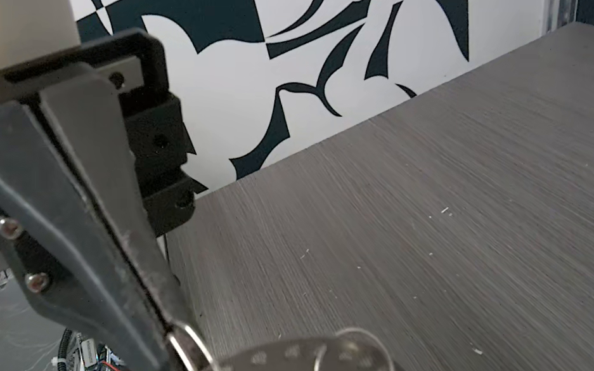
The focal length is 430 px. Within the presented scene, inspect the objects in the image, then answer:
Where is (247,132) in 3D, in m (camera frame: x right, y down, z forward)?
(-0.094, -0.083, 0.750)

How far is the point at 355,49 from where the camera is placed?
0.76m

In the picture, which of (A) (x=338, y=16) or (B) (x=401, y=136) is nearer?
(B) (x=401, y=136)

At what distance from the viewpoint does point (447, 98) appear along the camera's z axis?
2.370ft

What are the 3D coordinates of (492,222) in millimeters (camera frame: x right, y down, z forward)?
(198, 41, 503)

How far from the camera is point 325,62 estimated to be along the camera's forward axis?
2.454ft

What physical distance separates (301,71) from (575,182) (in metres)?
0.40

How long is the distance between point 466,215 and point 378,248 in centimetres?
10.0

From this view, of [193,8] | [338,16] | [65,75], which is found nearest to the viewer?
[65,75]

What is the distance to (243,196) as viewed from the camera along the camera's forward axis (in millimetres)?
660

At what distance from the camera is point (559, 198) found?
20.03 inches

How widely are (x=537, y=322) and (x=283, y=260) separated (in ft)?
0.83

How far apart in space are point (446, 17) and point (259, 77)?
0.32m

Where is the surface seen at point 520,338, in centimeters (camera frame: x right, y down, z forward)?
(18.0, 12.2, 39.3)

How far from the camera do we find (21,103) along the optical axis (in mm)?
105

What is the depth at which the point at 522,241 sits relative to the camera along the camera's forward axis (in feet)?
1.55

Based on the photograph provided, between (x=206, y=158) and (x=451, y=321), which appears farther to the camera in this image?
(x=206, y=158)

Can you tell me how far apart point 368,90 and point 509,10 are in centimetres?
25.3

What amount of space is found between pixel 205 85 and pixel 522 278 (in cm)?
49.1

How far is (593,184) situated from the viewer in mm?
515

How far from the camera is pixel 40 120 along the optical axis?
105mm

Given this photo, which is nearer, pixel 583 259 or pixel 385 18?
pixel 583 259

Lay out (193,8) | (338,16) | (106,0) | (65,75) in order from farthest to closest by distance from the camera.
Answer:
(338,16), (193,8), (106,0), (65,75)
